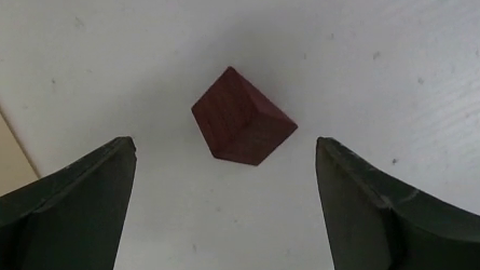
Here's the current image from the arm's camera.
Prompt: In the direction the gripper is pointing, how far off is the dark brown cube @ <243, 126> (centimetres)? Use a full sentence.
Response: Depth-wise, along the approach, the dark brown cube @ <243, 126> lies in front of the fingers by 1.9 cm.

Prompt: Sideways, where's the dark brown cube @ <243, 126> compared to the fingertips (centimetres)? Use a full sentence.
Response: Lining my fingers up with the dark brown cube @ <243, 126> takes a sideways move of 0.8 cm to the right.

